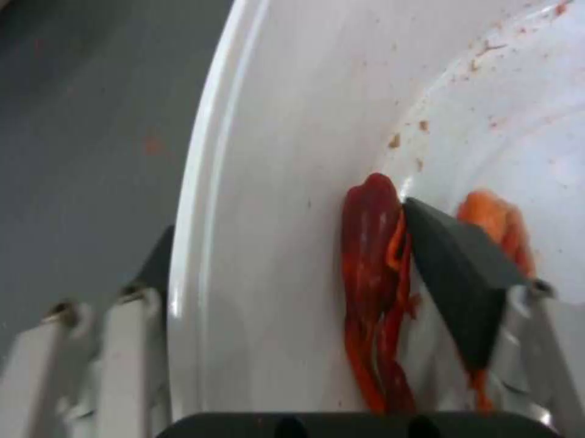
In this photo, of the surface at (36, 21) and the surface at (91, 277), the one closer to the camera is the surface at (91, 277).
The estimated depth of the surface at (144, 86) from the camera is 0.18 metres.
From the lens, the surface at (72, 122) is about 0.17 metres away.
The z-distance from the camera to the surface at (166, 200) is 0.16 metres.
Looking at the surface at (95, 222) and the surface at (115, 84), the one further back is the surface at (115, 84).
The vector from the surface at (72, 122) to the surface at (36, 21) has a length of 0.07 metres.
